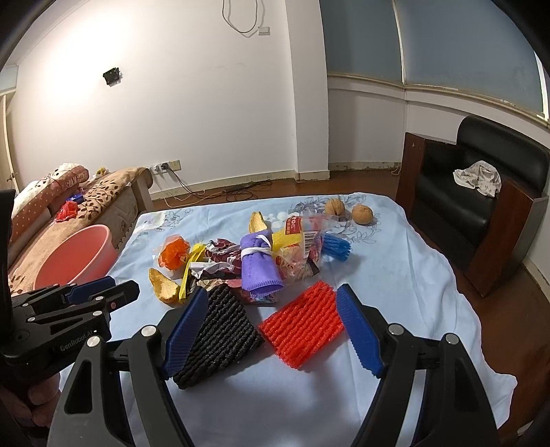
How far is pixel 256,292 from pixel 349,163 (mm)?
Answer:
2090
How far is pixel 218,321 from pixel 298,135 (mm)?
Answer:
1647
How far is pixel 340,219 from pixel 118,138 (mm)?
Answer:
1988
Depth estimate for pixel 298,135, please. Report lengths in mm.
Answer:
1564
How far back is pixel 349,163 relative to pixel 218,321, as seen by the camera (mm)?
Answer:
1780
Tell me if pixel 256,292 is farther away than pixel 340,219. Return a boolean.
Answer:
False
